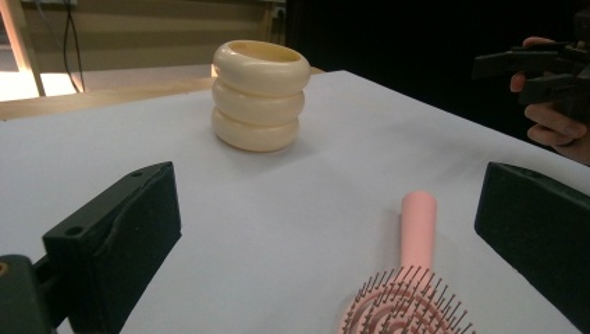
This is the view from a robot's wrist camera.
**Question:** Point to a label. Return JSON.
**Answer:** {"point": null}

**Question:** Locate the pink hairbrush and estimate the distance from the camera (millimeters). Return JSON.
**Answer:** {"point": [413, 279], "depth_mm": 197}

**Question:** Give the pixel coordinates of a cream ribbed cup. Return JSON.
**Answer:** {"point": [260, 95]}

